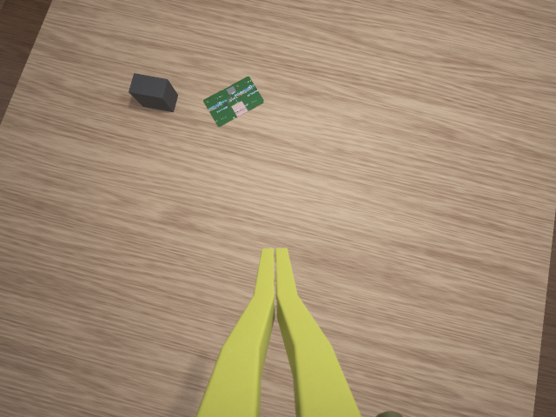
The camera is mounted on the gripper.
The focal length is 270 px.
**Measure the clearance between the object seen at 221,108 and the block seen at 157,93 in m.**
0.042 m

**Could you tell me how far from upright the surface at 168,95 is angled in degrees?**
0 degrees

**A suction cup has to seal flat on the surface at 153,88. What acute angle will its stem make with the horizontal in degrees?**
90 degrees

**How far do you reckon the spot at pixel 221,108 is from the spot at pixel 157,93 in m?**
0.095 m

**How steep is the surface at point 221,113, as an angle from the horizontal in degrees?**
0 degrees

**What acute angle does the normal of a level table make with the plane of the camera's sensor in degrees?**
82 degrees

